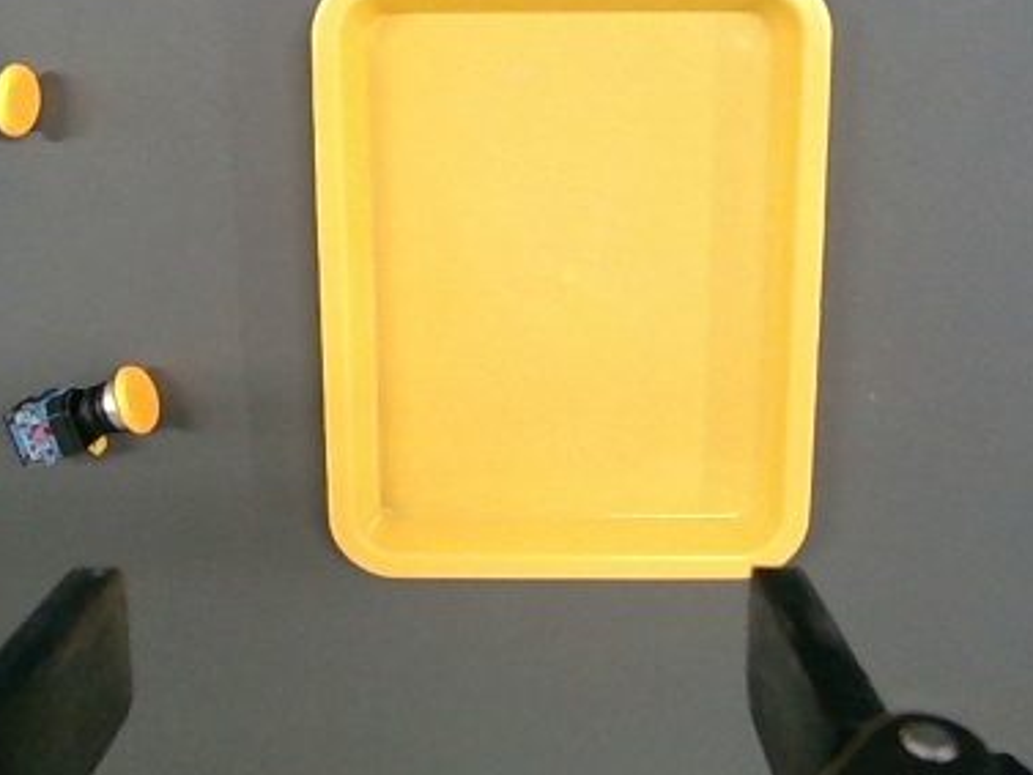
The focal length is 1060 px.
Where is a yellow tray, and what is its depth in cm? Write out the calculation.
Position in the image: (571, 269)
Endpoints: (319, 272), (823, 272)
Apparent span = 823 - 319 = 504 px
Real span ~ 26.6 cm
Depth = focal length * real span / apparent span = 1060 * 26.6 / 504 = 55.9 cm
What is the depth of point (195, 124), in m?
0.582
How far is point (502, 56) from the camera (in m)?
0.568
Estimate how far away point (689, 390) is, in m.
0.597
